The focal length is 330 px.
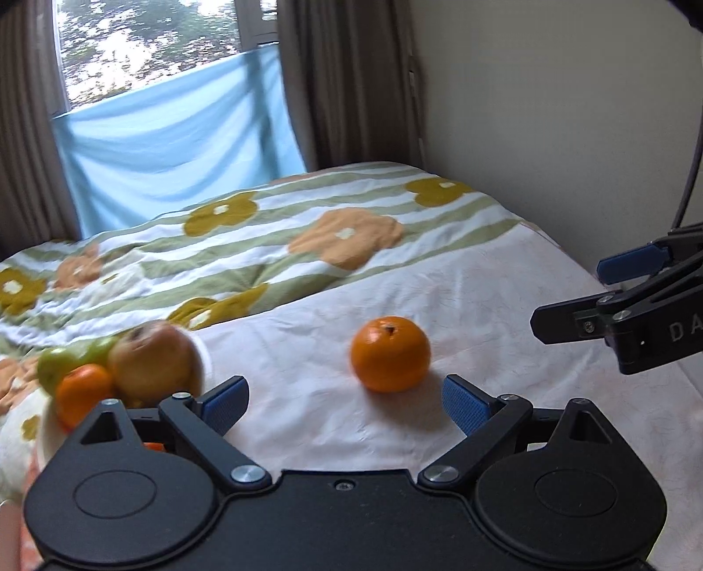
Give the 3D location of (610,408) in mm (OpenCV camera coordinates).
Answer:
(216, 84, 190)

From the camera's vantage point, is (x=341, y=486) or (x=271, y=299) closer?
(x=341, y=486)

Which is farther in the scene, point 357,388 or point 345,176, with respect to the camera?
point 345,176

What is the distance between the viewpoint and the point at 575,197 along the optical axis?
701 millimetres

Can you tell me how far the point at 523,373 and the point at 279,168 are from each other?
147.2 cm

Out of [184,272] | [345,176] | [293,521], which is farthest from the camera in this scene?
[345,176]

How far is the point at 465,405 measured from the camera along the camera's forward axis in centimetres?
11.6

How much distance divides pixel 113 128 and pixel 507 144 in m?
1.576

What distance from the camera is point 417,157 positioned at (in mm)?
1354

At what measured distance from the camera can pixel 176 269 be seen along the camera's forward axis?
2.594 feet

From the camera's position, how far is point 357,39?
3.341ft

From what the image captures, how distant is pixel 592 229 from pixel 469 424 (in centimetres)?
88.3

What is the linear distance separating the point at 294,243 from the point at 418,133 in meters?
0.895

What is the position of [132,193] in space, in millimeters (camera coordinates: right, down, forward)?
(-979, -518, 1216)

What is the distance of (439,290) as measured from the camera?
32.7cm

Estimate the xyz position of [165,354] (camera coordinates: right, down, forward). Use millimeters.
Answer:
(-137, 38, 223)

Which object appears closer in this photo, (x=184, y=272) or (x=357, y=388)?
(x=357, y=388)

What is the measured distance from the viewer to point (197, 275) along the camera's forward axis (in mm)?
760

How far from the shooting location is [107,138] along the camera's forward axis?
1.028 m

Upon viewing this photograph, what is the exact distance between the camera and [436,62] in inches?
38.35

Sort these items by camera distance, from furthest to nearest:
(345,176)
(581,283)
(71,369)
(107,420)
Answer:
1. (345,176)
2. (581,283)
3. (71,369)
4. (107,420)

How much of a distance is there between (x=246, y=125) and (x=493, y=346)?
1.433 meters

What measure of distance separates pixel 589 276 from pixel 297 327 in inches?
13.12
